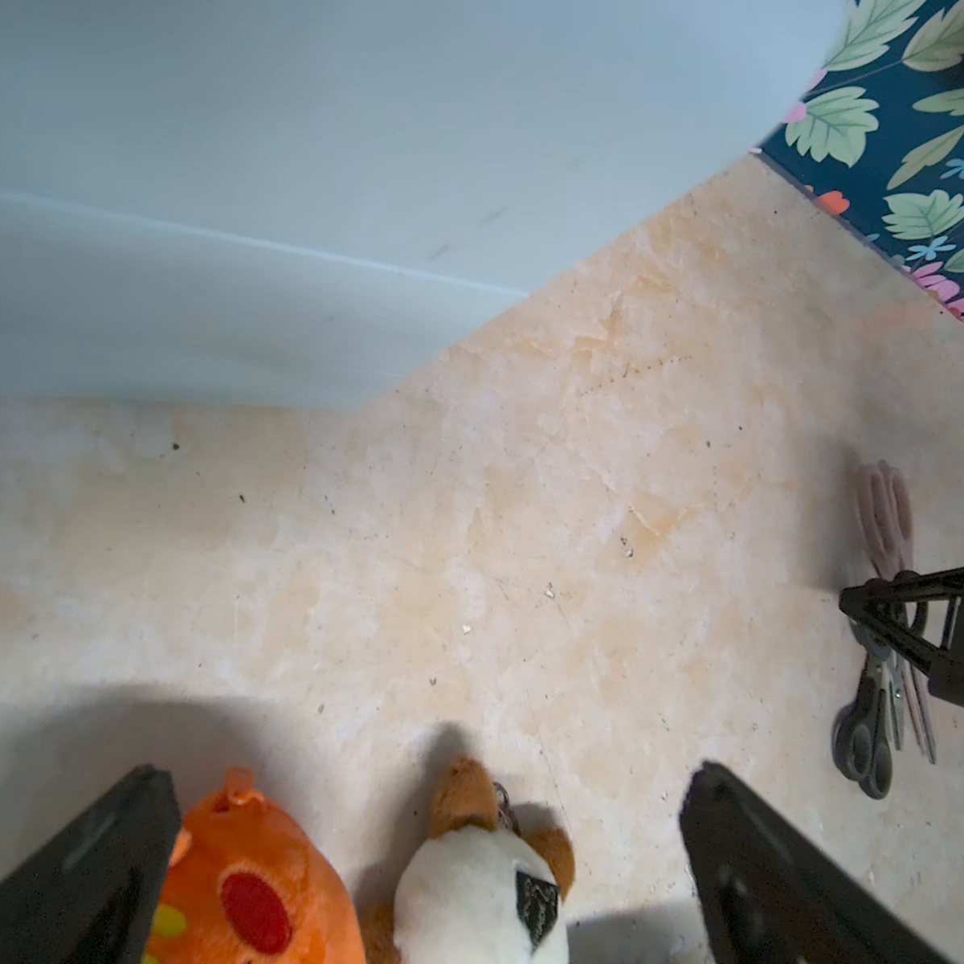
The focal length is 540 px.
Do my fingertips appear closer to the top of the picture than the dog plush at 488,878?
yes

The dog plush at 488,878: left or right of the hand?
right

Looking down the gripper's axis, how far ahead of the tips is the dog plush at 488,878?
about 41 mm

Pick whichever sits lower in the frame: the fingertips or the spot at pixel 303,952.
the spot at pixel 303,952

